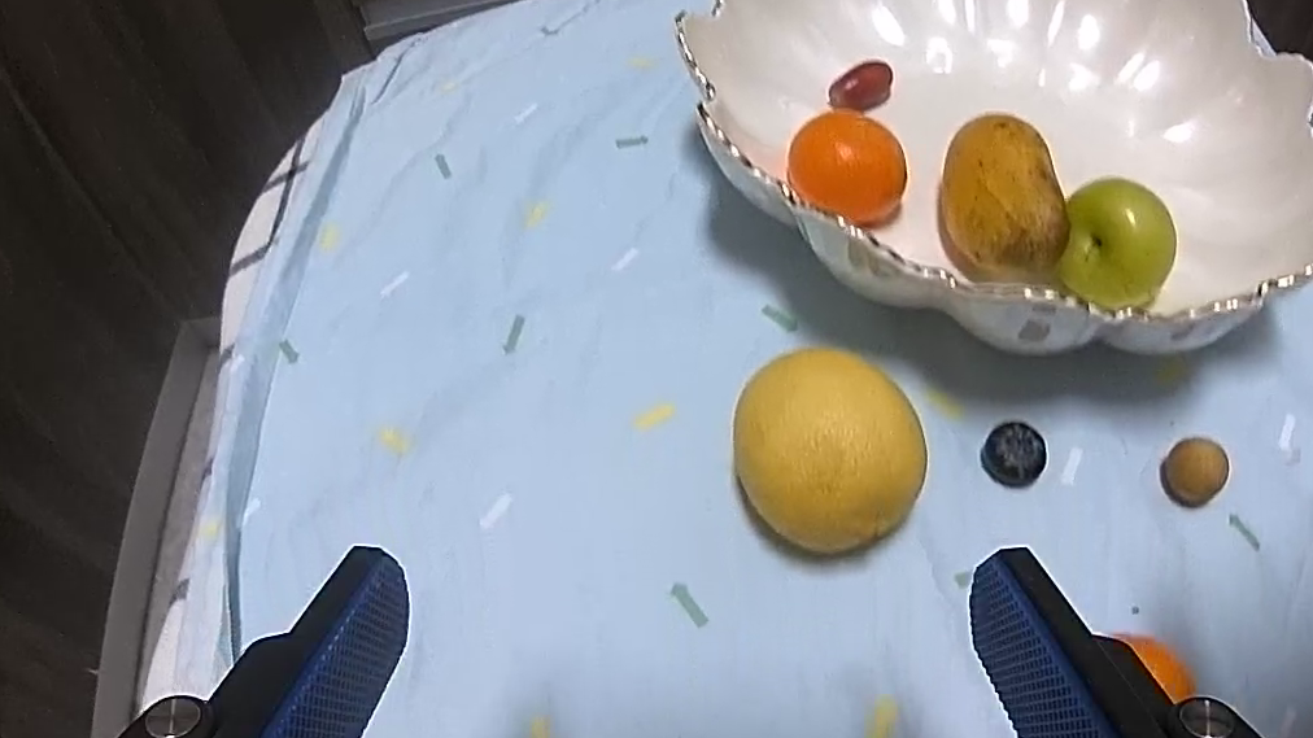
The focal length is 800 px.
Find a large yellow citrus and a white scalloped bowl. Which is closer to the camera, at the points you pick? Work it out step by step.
Large yellow citrus: pixel (829, 449), depth ≈ 20.8 cm
White scalloped bowl: pixel (1192, 83), depth ≈ 31.9 cm
Depths: 20.8 < 31.9
Answer: large yellow citrus
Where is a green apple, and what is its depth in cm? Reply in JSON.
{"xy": [1117, 241], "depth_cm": 24.5}
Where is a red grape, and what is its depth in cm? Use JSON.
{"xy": [862, 86], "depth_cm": 33.7}
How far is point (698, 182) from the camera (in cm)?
33.7
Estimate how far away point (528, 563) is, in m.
0.240
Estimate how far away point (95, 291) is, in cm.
68.3
